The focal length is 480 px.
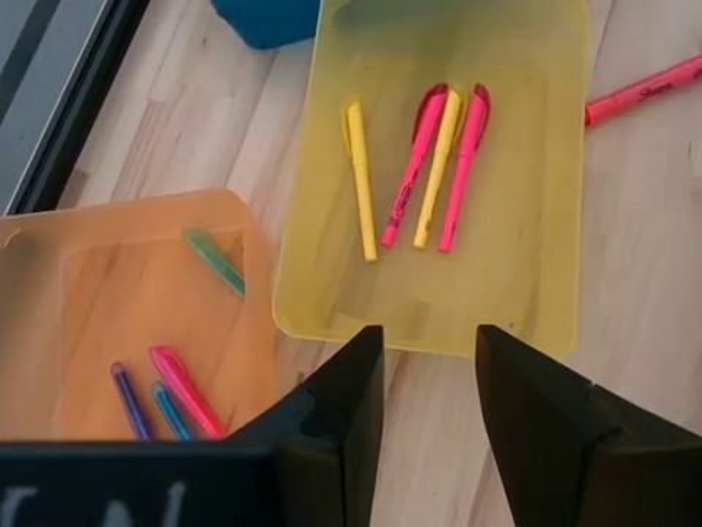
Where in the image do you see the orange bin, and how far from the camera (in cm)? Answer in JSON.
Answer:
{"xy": [21, 322], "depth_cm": 36.4}

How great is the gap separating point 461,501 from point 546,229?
8.18 inches

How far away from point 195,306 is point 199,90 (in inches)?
7.31

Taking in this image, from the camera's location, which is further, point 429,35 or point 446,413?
point 429,35

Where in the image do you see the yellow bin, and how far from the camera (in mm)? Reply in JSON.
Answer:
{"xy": [533, 220], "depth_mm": 353}

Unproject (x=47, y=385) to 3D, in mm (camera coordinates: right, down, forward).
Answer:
(-230, 93, 376)

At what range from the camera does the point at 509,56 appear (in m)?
0.381

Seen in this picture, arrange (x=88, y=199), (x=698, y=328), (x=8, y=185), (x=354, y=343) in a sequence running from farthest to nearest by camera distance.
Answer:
(x=8, y=185)
(x=88, y=199)
(x=698, y=328)
(x=354, y=343)

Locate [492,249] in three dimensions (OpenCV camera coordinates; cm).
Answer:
(10.8, -1.1, 35.4)

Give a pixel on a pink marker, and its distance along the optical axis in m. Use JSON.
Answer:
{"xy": [183, 387], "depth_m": 0.355}

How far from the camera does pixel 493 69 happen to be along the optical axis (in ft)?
1.250

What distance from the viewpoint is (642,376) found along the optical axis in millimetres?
322

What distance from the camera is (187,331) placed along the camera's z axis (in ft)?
1.230

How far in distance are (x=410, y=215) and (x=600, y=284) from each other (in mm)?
152

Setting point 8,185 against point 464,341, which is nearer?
point 464,341

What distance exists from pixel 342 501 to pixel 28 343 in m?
0.389

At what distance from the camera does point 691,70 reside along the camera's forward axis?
1.123 feet

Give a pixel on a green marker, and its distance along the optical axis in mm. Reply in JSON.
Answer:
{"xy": [214, 259], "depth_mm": 377}

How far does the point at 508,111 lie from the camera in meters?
0.373

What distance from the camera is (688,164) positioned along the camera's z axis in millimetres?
345

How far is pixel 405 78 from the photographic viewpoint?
390 millimetres
